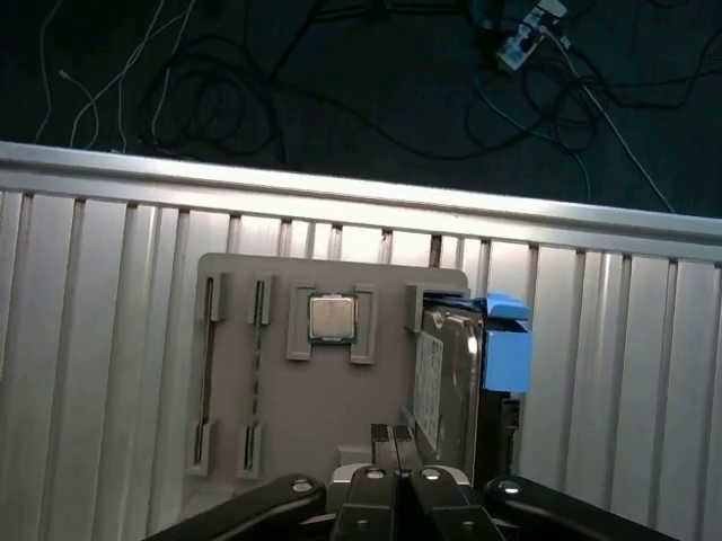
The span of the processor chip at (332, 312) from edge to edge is 0.034 m.
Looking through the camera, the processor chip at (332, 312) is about 0.329 m away.
